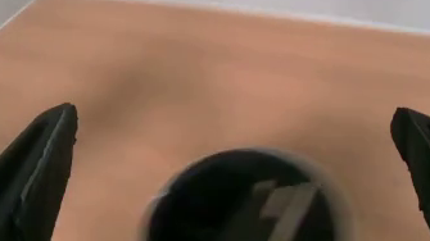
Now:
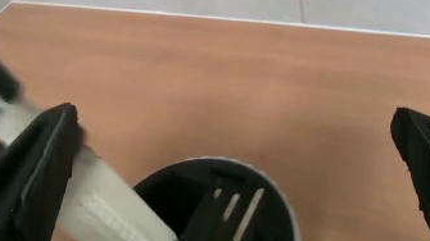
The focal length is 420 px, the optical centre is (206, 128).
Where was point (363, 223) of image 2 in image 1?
[398, 224]
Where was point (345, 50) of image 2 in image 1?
[384, 49]
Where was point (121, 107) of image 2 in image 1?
[153, 96]
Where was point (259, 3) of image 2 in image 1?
out of view
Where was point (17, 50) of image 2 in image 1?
[52, 36]
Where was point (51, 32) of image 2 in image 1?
[86, 20]
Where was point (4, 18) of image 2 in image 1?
[40, 4]
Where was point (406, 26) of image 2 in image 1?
out of view
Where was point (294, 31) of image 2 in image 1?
[331, 28]
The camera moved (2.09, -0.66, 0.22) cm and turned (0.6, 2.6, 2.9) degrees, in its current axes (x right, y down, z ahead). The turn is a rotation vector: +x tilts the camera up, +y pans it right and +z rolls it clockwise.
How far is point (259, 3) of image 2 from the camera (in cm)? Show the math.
In image 1: out of view, so can't triangulate
Depth ≈ 71.6 cm
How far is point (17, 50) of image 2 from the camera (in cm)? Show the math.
In image 1: (52, 36)
Lens distortion: small
With the camera's turn undone = (52, 36) rotated by (-0.6, -2.6, -2.9) degrees = (26, 47)
Parallax in x = 26 - 17 = 9 px, too small to triangulate
Depth ≈ 95.8 cm
